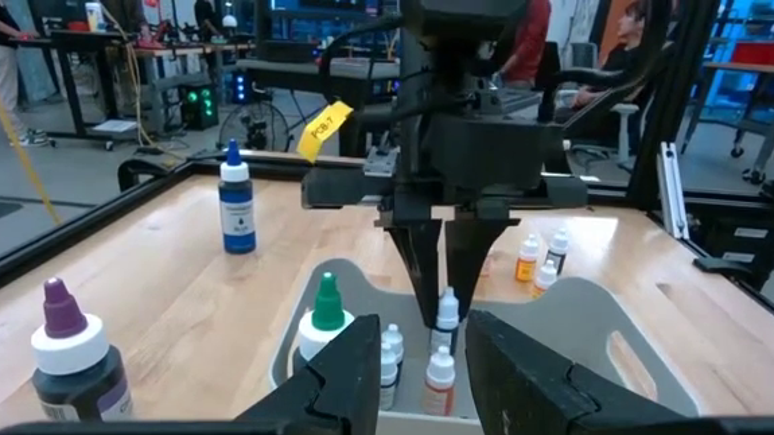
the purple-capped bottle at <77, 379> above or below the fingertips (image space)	below
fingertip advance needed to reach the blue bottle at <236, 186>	329 mm
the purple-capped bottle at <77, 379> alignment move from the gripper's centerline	139 mm to the left; 61 mm down
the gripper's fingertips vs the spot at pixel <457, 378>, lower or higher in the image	higher
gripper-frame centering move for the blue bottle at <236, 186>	153 mm to the left; 36 mm down
